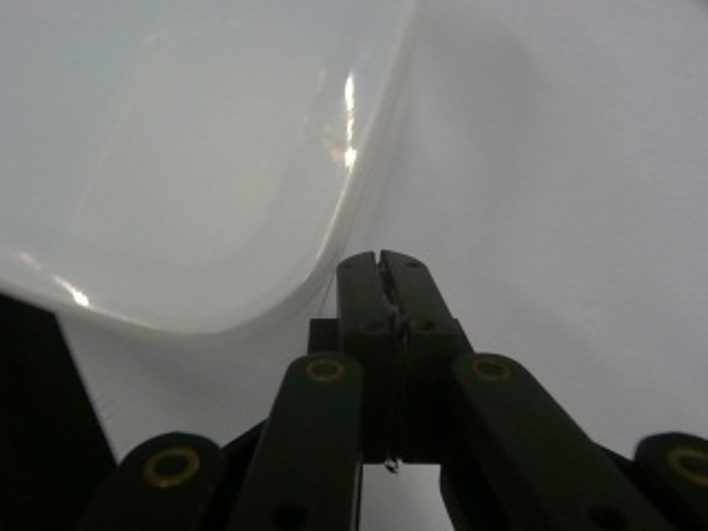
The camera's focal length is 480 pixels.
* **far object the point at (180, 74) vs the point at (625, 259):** The point at (180, 74)
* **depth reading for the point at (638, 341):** 5.8 in
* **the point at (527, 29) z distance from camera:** 7.0 in
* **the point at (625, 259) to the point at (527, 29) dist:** 3.6 in
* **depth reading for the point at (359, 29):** 7.1 in
